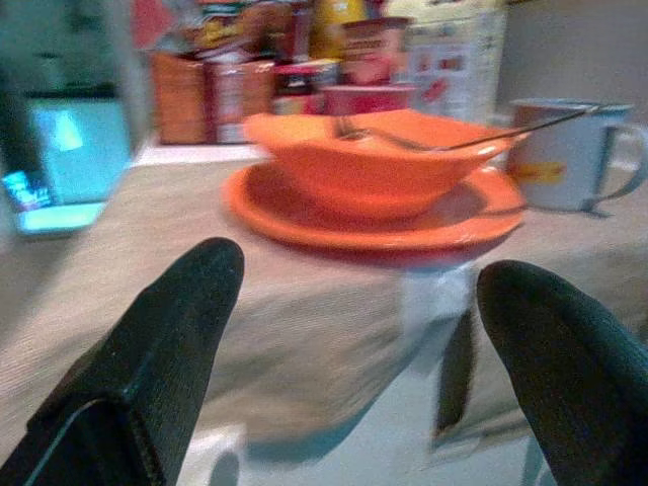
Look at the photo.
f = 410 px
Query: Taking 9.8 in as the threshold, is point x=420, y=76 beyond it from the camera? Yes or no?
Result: Yes.
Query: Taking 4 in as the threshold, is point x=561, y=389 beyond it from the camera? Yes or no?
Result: No.
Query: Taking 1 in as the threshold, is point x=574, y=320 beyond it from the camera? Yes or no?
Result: Yes.
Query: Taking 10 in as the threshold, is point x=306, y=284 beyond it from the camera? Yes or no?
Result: No.
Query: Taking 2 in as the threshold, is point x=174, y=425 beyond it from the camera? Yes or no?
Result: Yes.
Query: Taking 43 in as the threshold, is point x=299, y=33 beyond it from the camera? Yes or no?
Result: No.
